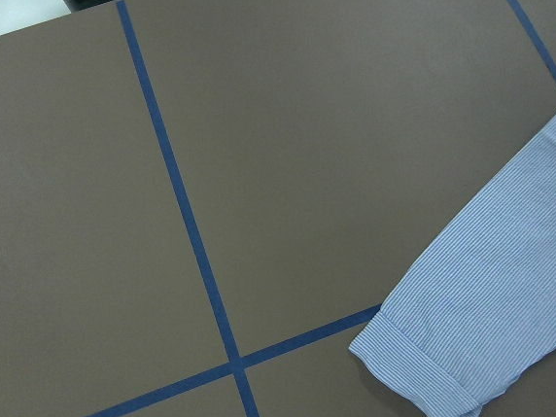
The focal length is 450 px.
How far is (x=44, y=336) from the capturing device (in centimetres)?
39.8

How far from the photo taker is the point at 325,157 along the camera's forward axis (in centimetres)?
44.1

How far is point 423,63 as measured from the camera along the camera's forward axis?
467 millimetres

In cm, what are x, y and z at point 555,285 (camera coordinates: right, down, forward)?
(25.1, 6.9, 40.0)

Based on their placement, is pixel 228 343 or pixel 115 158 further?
pixel 115 158

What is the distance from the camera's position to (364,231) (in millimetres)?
419

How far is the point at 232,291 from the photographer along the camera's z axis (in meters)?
0.406

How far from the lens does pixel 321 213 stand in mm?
425

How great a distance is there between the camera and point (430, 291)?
399mm

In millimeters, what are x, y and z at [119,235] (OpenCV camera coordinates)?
(-147, 25, 423)

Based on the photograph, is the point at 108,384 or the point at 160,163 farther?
the point at 160,163

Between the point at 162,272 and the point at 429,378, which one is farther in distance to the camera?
the point at 162,272

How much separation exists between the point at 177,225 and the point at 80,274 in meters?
0.097

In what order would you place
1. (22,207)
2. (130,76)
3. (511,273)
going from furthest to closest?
1. (130,76)
2. (22,207)
3. (511,273)

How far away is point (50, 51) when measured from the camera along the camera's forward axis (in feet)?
1.571

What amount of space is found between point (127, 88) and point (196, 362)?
27.7 centimetres

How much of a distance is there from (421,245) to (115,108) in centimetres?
32.8

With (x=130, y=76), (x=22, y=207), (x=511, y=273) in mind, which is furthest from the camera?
(x=130, y=76)

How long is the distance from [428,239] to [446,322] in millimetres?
76

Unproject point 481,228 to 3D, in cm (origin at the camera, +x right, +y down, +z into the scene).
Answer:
(18.9, 1.9, 41.5)

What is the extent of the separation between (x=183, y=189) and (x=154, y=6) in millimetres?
211

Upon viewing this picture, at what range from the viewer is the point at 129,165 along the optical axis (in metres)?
0.442

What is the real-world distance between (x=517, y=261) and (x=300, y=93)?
0.262m
